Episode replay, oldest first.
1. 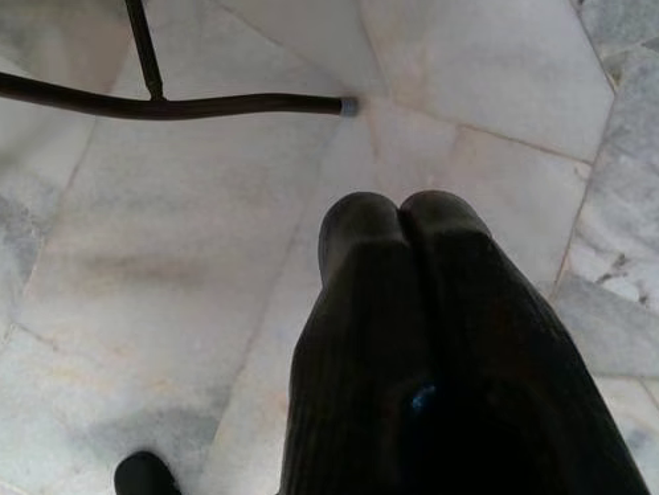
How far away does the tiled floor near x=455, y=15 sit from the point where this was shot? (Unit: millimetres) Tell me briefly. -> Roughly 684 mm.
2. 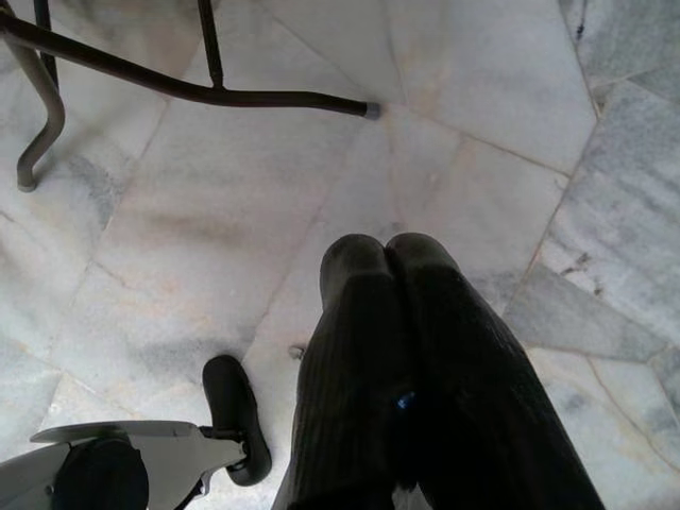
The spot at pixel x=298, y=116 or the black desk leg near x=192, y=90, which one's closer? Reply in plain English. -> The black desk leg near x=192, y=90, by the look of it.
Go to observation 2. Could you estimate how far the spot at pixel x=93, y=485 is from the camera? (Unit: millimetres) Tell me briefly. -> Looks like 306 mm.
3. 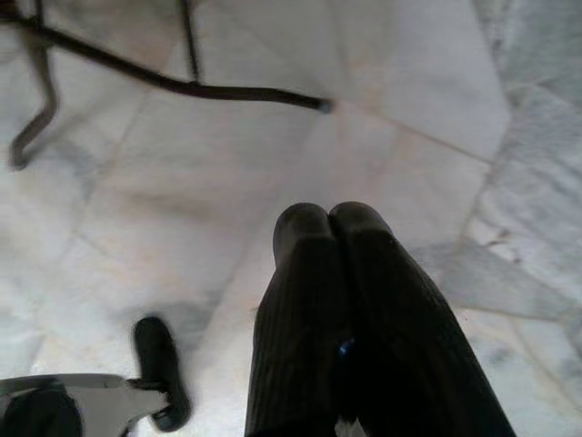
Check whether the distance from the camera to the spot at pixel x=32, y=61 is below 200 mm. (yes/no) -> No
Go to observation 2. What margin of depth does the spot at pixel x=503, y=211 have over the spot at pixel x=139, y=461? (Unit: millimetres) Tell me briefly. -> By about 293 mm.
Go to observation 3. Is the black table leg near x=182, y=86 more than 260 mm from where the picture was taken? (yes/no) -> Yes
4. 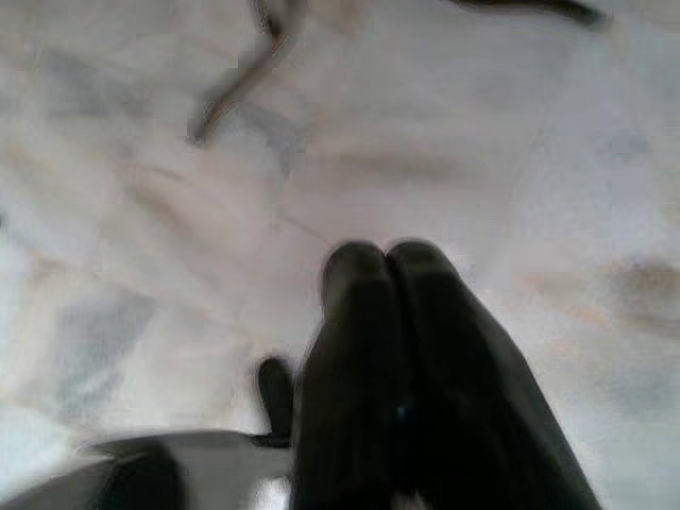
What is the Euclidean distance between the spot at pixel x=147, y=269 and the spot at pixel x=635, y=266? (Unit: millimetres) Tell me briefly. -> Just about 729 mm.
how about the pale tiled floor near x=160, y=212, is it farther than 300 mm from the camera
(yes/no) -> Yes
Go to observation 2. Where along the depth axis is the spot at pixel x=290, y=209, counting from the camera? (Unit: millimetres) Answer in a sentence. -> I'd estimate 678 mm.
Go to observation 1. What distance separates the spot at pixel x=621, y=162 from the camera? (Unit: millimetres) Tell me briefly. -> About 649 mm.
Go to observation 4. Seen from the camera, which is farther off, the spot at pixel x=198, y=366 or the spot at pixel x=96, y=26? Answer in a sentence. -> The spot at pixel x=96, y=26 is more distant.
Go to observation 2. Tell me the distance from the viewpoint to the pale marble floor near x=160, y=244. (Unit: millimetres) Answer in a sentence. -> It's about 704 mm away.
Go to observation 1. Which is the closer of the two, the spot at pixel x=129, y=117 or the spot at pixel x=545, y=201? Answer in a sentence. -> That's the spot at pixel x=129, y=117.
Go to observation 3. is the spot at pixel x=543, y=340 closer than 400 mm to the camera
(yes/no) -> No
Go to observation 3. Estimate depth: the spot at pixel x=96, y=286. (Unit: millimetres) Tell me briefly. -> Close to 678 mm.
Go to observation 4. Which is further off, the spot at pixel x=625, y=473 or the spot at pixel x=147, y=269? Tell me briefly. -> the spot at pixel x=147, y=269
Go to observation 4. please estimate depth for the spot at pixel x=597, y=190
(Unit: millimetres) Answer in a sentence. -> It's about 598 mm away.
